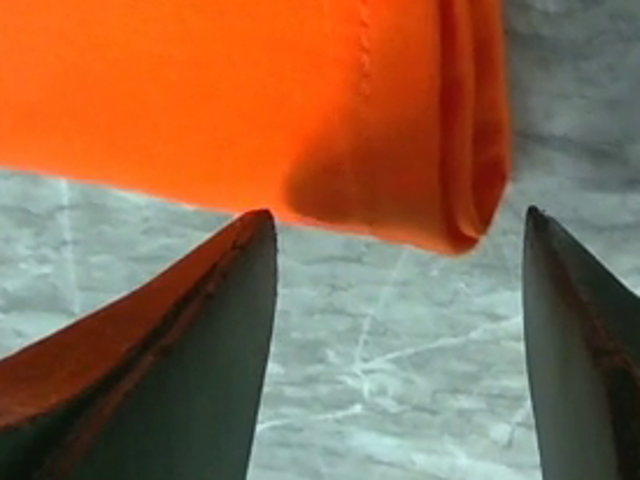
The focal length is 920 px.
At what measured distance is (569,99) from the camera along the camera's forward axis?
5.44 inches

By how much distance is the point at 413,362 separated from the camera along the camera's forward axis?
21.6cm

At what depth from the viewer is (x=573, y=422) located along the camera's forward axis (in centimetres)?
9.5

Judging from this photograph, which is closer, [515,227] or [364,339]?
[515,227]

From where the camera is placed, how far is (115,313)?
10.6 centimetres

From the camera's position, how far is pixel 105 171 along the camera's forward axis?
186 mm

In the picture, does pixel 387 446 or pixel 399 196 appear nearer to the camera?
pixel 399 196

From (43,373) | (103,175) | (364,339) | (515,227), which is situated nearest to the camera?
(43,373)

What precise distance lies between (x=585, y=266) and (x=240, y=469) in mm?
53

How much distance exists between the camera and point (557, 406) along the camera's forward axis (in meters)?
0.108

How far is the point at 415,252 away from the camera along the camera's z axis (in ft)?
0.601

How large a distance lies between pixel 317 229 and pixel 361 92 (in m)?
0.037

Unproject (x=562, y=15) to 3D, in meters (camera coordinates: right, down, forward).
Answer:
(0.035, -0.032, 0.127)

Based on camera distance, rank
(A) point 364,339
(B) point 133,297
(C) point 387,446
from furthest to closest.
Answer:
(C) point 387,446
(A) point 364,339
(B) point 133,297

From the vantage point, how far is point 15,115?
0.182 m

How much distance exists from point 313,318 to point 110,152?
63 mm

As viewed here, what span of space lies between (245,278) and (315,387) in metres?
0.120

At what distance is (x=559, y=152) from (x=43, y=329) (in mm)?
173

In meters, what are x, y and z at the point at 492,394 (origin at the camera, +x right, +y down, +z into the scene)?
(0.040, 0.036, 0.216)

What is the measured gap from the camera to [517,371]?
0.204 m

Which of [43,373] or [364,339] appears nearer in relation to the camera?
[43,373]

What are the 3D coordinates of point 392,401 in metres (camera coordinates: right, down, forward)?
(0.018, 0.040, 0.235)
